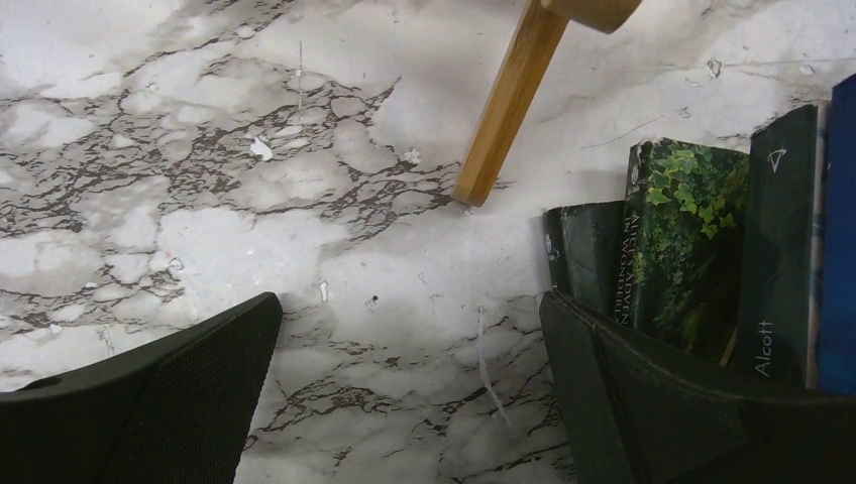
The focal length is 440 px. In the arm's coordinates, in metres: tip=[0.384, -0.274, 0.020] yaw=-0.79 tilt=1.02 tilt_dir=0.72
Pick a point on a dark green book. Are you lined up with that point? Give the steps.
Dark green book: pixel (684, 204)
Going straight down, the gripper lands at: (408, 302)
Gap right in the picture ≈ 0.079 m
Gap up in the picture ≈ 0.027 m
Picture right, in the arm's axes = (cos(yaw), sin(yaw)) = (cos(-0.79), sin(-0.79)) = (0.704, -0.710)
Picture up, in the arm's axes = (-sin(yaw), cos(yaw)) = (0.710, 0.704)
Move = gap right × picture right + gap up × picture up = 0.079 × (0.704, -0.710) + 0.027 × (0.710, 0.704) = (0.075, -0.037) m
Target = tip + move = (0.384, -0.274) + (0.075, -0.037) = (0.459, -0.311) m
Length of the move = √(0.075² + (-0.037)²) = 0.084 m
Lined up (within 0.02 m)? 0.084 ≥ 0.02, so no
